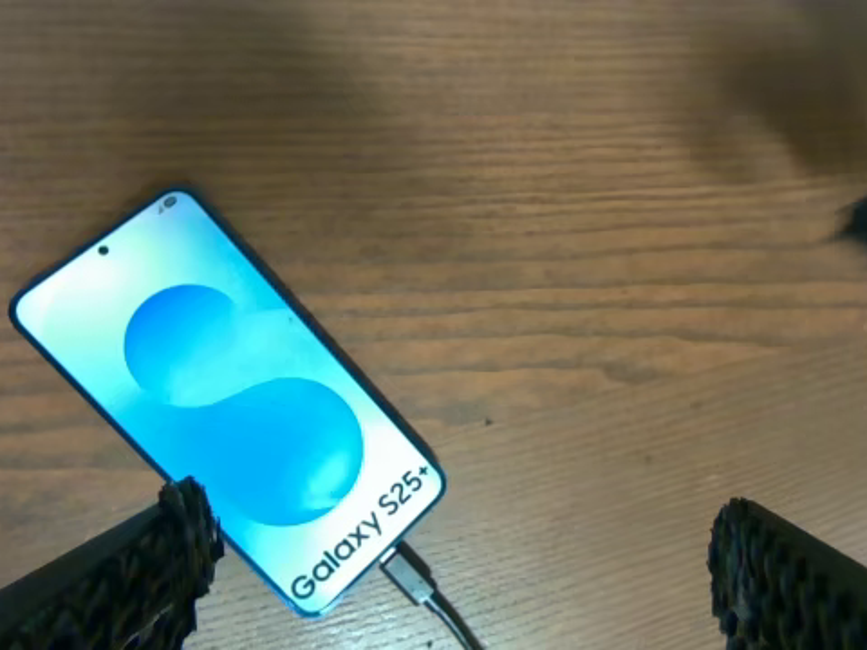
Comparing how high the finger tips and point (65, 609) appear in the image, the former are higher.
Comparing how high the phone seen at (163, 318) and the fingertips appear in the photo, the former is higher.
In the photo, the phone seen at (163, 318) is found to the left of the gripper.
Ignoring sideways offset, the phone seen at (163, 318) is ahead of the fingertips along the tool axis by 12.1 centimetres.
